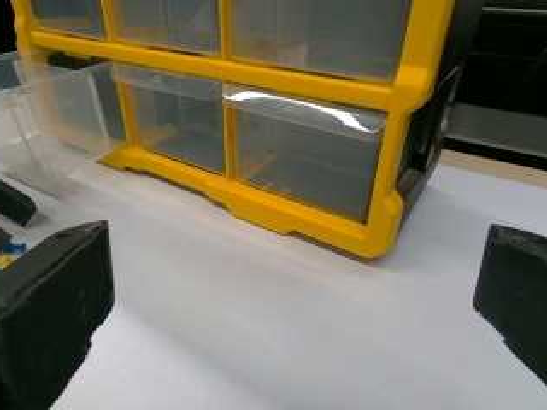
distant one of point (185, 134), point (339, 263): Point (185, 134)
distance from camera to point (458, 228): 30.3cm
depth reading for point (178, 115): 31.0cm
